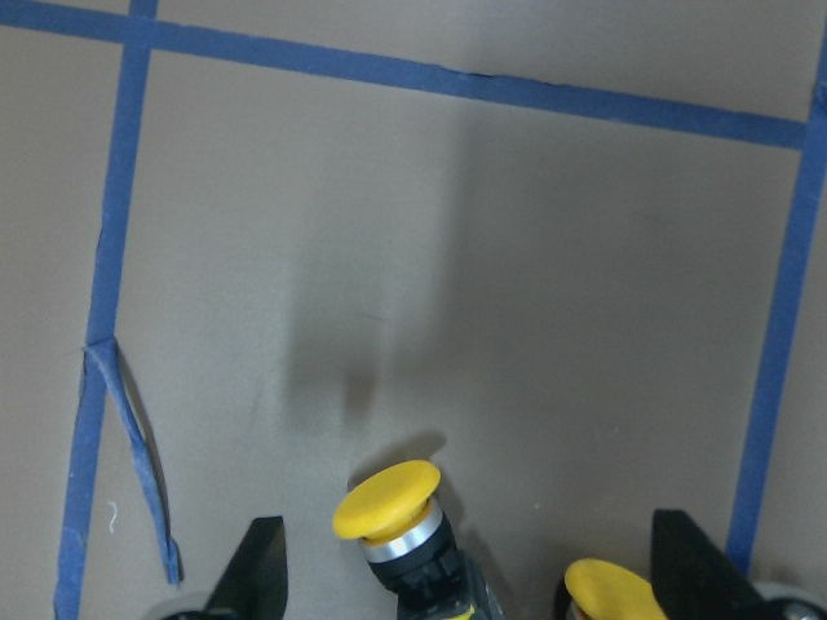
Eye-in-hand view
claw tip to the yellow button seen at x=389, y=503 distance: 0.032 m
